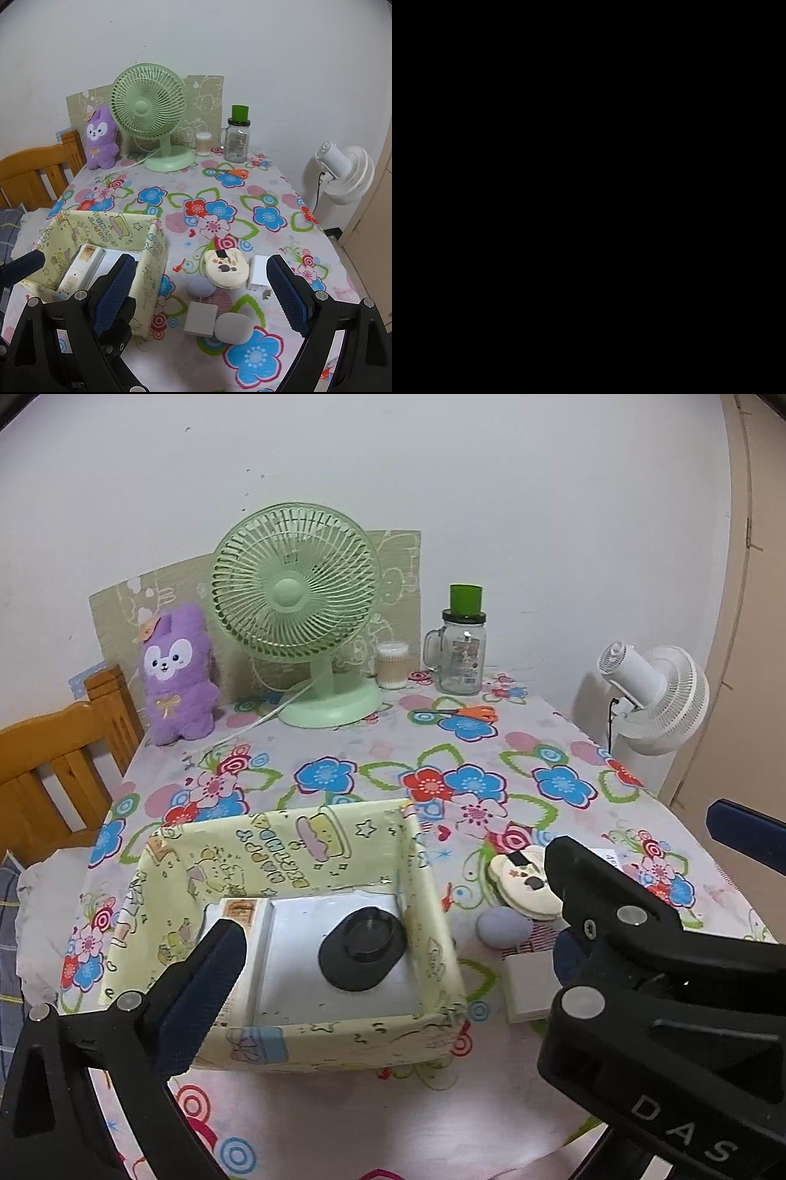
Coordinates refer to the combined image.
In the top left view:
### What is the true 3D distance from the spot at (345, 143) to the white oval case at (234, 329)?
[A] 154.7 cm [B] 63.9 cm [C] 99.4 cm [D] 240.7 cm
[C]

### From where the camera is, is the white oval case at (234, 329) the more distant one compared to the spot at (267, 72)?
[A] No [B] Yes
[A]

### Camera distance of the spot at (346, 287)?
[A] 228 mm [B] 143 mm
[A]

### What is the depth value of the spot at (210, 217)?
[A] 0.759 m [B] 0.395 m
[B]

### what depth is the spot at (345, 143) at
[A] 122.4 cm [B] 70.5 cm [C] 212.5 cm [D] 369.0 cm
[B]

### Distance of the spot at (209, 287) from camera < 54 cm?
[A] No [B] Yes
[B]

